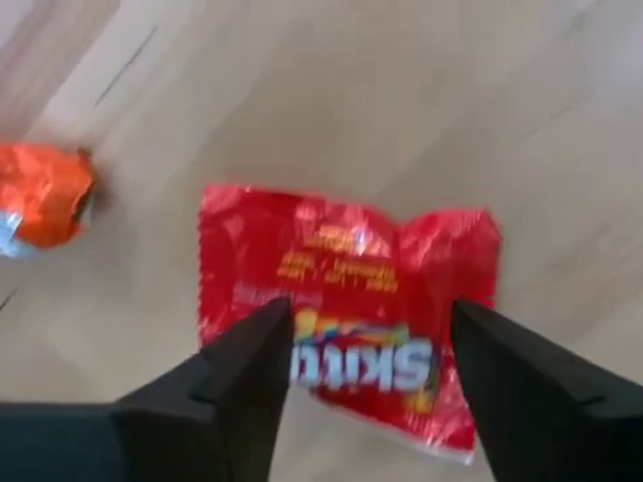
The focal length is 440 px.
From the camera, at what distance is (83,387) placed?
0.156 metres

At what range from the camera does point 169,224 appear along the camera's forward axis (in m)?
0.133

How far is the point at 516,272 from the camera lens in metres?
0.117

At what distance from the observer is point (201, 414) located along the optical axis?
0.056 metres

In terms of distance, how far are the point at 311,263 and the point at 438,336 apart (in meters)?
0.040

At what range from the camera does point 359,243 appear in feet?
0.367

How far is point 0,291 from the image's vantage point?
0.499 ft

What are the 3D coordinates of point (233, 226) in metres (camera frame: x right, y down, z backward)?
(-0.024, -0.004, -0.119)

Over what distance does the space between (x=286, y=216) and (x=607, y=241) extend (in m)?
0.085

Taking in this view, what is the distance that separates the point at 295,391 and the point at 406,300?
5.2 centimetres

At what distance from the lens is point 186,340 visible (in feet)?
0.468

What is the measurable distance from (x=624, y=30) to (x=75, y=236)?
162mm

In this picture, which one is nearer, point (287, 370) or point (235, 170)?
point (287, 370)

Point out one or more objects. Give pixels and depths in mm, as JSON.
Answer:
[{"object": "red candy packet", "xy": [348, 261], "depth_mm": 112}, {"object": "small orange candy", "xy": [7, 201], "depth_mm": 126}]

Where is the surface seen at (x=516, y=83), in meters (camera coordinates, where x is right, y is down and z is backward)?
(0.048, -0.039, -0.106)

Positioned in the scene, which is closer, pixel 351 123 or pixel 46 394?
pixel 351 123

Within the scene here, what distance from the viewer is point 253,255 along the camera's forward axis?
11.9 centimetres
